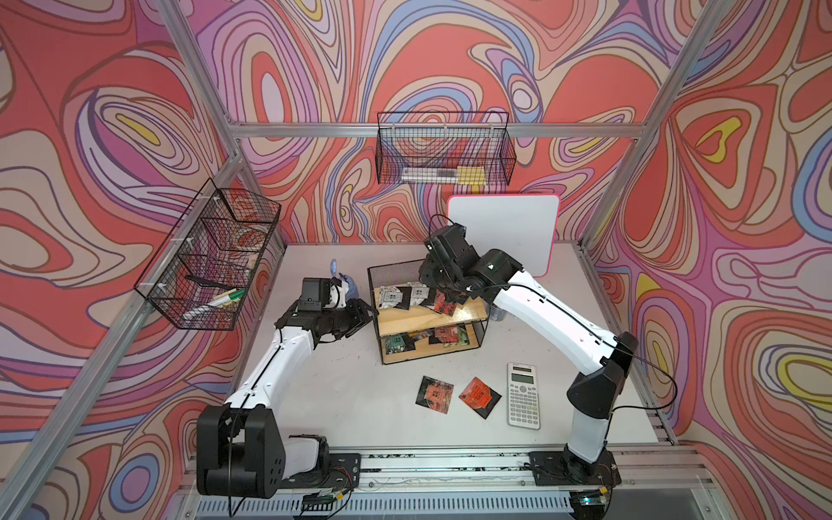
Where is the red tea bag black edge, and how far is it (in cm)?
(434, 394), 85.9 cm
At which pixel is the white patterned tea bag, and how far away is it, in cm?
(389, 296), 86.1 cm
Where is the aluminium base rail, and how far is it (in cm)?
(398, 486), 73.1 cm
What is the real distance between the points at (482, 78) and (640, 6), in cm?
36.7
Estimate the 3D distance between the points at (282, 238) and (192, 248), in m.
0.497
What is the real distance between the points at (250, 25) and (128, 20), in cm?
22.8
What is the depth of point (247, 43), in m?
0.763
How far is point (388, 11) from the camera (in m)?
0.732
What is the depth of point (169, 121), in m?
0.712
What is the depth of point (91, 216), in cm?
53.5
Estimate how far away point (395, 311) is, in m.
0.836
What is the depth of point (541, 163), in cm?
102.3
